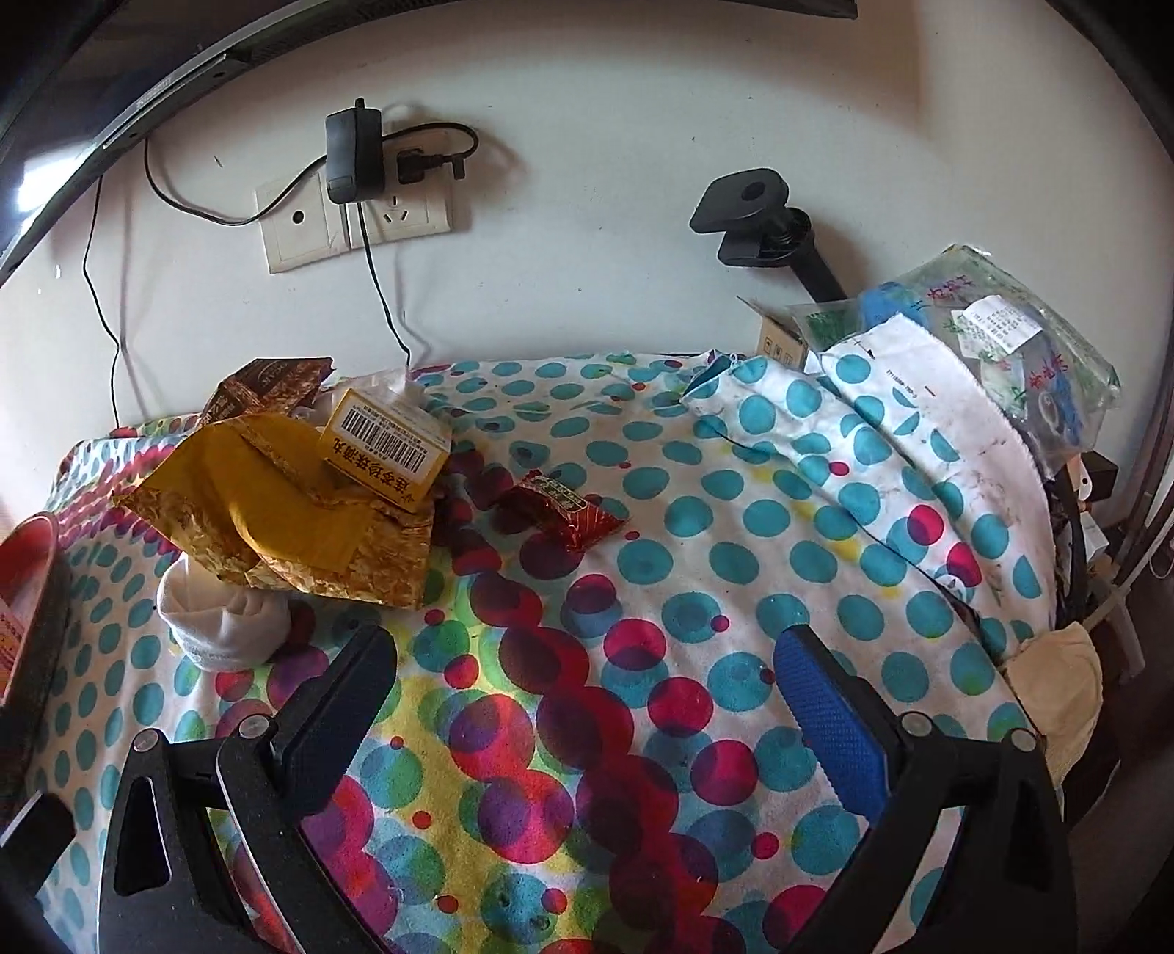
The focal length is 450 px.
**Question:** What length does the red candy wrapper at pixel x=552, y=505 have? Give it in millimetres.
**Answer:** I make the red candy wrapper at pixel x=552, y=505 about 48 millimetres.

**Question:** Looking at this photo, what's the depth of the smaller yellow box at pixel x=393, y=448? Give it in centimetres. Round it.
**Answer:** Looks like 17 centimetres.

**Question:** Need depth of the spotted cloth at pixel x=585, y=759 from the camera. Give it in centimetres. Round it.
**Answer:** I'd estimate 13 centimetres.

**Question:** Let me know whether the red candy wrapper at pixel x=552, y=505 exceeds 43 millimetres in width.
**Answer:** No

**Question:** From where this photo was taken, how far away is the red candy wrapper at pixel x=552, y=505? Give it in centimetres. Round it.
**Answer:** Roughly 20 centimetres.

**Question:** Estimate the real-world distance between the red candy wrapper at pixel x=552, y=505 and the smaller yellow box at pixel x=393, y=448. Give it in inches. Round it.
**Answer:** roughly 3 inches

